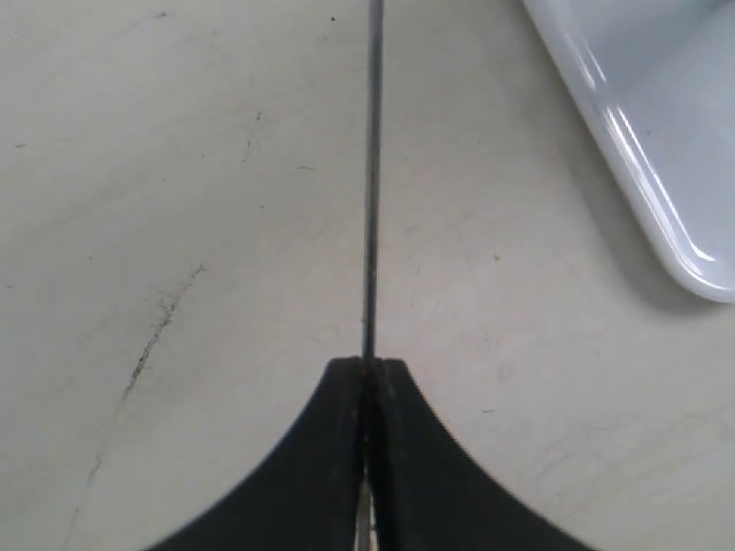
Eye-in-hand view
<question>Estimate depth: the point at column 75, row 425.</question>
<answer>24 cm</answer>
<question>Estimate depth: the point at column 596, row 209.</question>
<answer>24 cm</answer>
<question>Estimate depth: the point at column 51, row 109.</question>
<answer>24 cm</answer>
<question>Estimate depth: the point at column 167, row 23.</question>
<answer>24 cm</answer>
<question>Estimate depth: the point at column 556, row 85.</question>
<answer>24 cm</answer>
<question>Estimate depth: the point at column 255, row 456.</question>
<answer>24 cm</answer>
